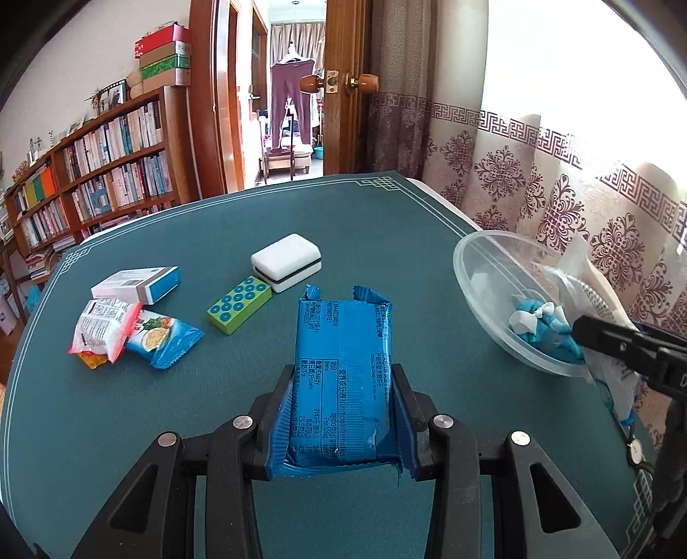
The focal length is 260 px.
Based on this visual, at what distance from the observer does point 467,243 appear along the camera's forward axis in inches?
11.03

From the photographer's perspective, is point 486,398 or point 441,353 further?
point 441,353

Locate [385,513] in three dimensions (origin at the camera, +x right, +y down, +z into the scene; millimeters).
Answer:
(25, 131, 125)

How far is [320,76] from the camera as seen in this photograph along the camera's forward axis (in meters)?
0.459

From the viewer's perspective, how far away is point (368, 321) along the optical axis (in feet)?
0.402

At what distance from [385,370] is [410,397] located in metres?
0.019

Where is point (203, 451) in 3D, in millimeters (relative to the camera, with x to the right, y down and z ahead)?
(-45, 48, 66)

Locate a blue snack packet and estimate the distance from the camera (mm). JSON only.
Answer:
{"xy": [344, 370], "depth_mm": 107}

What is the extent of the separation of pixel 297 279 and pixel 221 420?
6.03 inches

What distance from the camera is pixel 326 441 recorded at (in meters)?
0.092

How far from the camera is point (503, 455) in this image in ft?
0.205

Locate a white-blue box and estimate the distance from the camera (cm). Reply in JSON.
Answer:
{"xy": [138, 284], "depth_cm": 20.4}

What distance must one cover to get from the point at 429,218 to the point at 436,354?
0.253m

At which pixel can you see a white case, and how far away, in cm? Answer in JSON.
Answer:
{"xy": [287, 262], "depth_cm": 24.9}

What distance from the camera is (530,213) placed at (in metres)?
0.409

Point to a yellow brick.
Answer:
(92,360)

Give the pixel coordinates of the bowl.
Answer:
[481,301]

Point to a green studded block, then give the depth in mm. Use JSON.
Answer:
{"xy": [238, 310], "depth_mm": 220}

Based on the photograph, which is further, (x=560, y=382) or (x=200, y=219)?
(x=200, y=219)

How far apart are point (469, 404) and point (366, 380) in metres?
0.125

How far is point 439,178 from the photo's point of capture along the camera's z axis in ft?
2.293

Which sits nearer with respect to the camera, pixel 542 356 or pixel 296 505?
pixel 296 505

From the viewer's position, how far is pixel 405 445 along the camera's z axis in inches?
3.08
